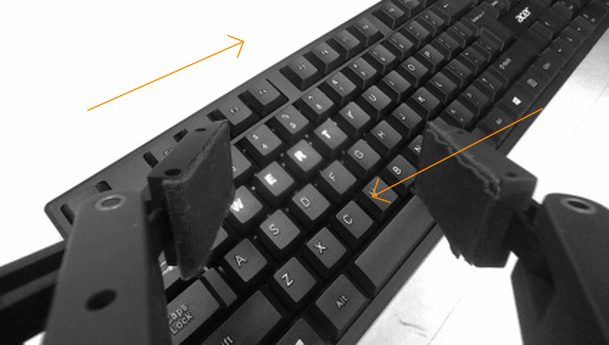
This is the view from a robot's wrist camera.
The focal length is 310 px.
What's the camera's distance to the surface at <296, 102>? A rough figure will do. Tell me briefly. Approximately 170 mm.
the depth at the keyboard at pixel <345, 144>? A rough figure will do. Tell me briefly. The depth is 162 mm.
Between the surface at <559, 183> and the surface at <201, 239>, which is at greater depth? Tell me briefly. The farther one is the surface at <559, 183>.
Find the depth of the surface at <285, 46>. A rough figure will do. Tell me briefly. Approximately 209 mm.
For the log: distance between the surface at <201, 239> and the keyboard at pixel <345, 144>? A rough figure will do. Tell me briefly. I'd say 97 mm.
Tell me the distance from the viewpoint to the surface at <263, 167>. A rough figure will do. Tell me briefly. 152 mm or so.
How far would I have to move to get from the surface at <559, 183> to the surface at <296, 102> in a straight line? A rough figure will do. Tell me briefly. 168 mm
